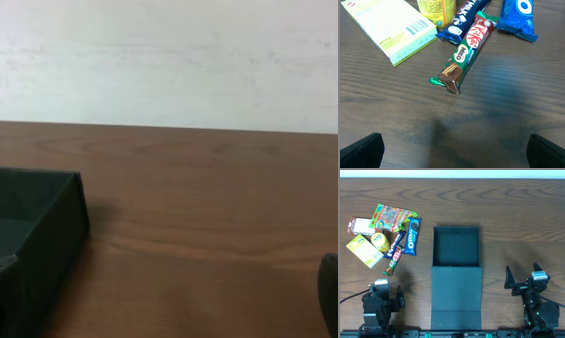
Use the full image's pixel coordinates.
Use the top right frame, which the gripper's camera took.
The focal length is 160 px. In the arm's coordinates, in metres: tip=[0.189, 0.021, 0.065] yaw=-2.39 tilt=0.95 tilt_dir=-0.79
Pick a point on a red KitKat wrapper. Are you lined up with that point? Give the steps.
Red KitKat wrapper: at (477, 34)
Going straight down, the gripper lands at: (455, 153)
Gap right in the picture: about 0.030 m
Gap up in the picture: about 0.145 m
Picture right, in the arm's axes = (cos(yaw), sin(yaw)) = (cos(-2.39), sin(-2.39)) = (-0.731, -0.683)
Picture up, in the arm's axes = (-sin(yaw), cos(yaw)) = (0.683, -0.731)
Move = gap right * picture right + gap up * picture up = 0.030 * (-0.731, -0.683) + 0.145 * (0.683, -0.731) = (0.077, -0.126) m
Target = tip + move = (0.189, 0.021) + (0.077, -0.126) = (0.266, -0.105) m
Distance to move = sqrt(0.077^2 + (-0.126)^2) = 0.148 m
Lined up (within 0.02 m)? 0.148 >= 0.02, so no
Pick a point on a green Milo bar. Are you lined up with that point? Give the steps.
Green Milo bar: at (460, 62)
Going straight down, the gripper lands at: (455, 153)
Gap right in the picture: about 0.007 m
Gap up in the picture: about 0.099 m
Picture right, in the arm's axes = (cos(yaw), sin(yaw)) = (cos(-2.39), sin(-2.39)) = (-0.731, -0.683)
Picture up, in the arm's axes = (-sin(yaw), cos(yaw)) = (0.683, -0.731)
Move = gap right * picture right + gap up * picture up = 0.007 * (-0.731, -0.683) + 0.099 * (0.683, -0.731) = (0.063, -0.077) m
Target = tip + move = (0.189, 0.021) + (0.063, -0.077) = (0.252, -0.056) m
Distance to move = sqrt(0.063^2 + (-0.077)^2) = 0.099 m
Lined up (within 0.02 m)? 0.099 >= 0.02, so no
